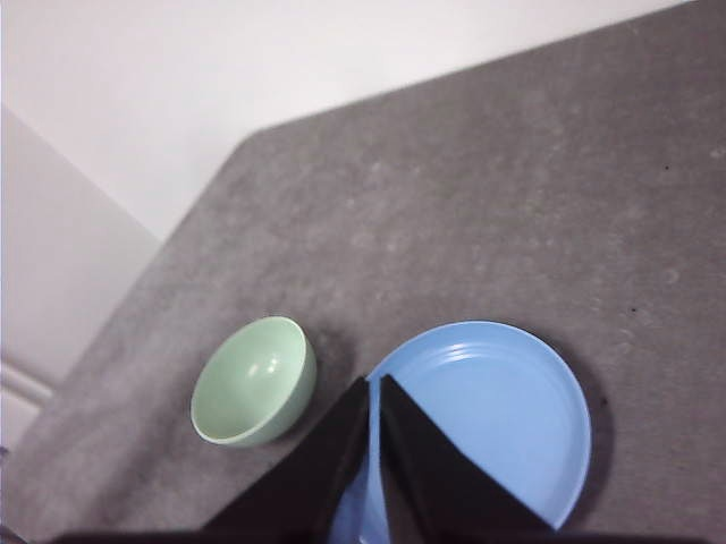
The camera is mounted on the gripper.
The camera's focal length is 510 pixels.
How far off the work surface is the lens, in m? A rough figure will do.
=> 0.37 metres
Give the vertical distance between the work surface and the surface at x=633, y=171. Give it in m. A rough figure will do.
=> 0.00 metres
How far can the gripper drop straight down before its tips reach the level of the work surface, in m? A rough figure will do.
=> 0.27 metres
